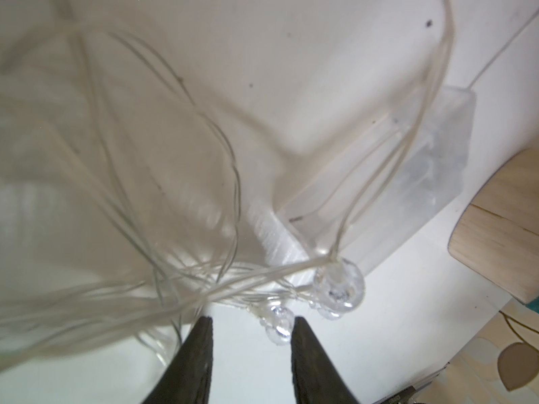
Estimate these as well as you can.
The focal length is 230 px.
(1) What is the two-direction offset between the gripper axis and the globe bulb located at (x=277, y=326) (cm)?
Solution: Move the gripper 1.4 centimeters right and 3.1 centimeters down.
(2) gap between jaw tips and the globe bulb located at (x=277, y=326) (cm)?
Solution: Close to 4.2 centimeters.
